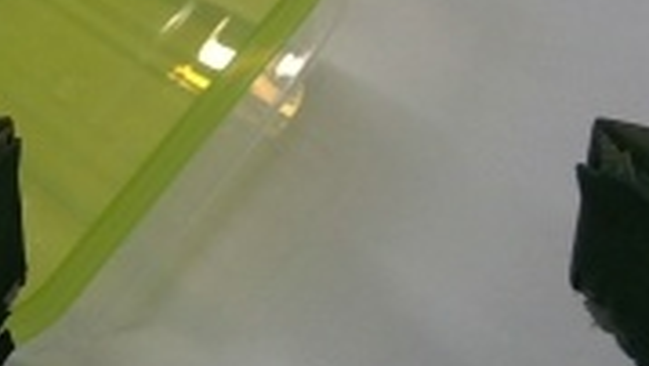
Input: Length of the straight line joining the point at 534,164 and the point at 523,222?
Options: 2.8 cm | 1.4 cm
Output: 1.4 cm
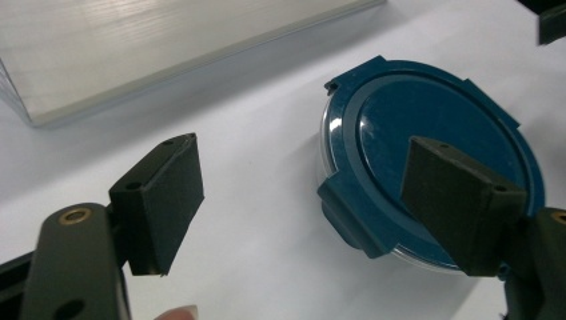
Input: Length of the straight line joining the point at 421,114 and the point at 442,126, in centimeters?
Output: 1.6 cm
